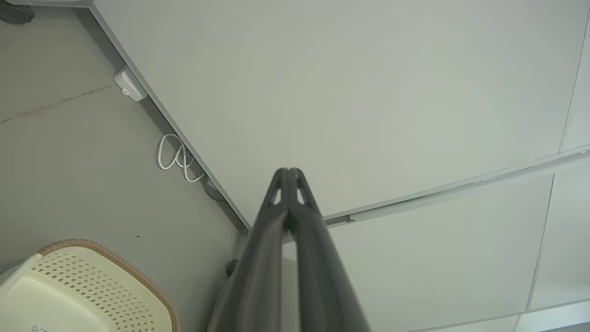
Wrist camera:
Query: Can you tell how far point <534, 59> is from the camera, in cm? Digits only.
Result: 58.6
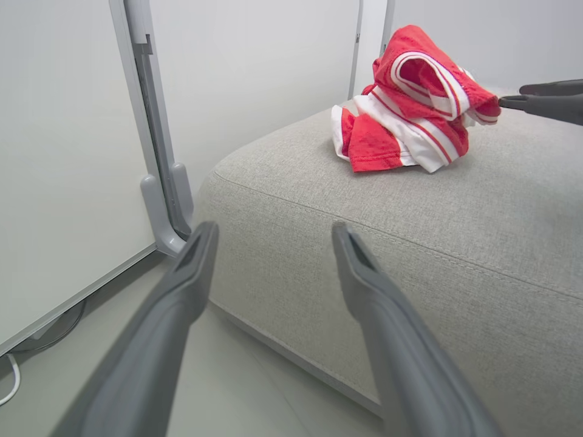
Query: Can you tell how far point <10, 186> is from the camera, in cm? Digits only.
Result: 41.3
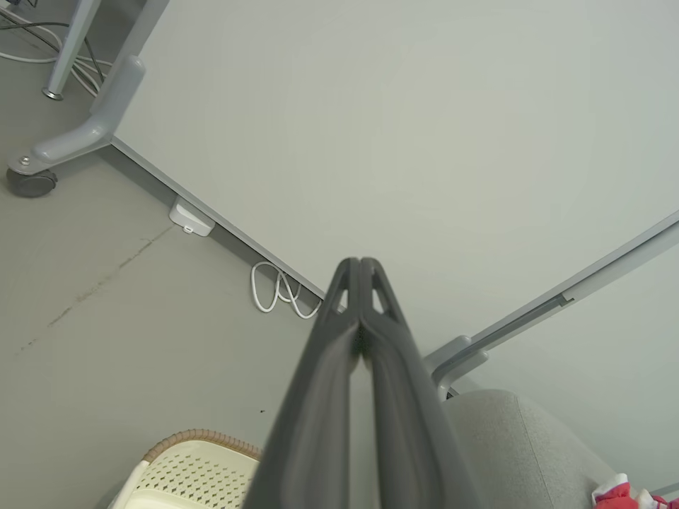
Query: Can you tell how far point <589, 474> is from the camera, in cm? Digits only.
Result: 56.2
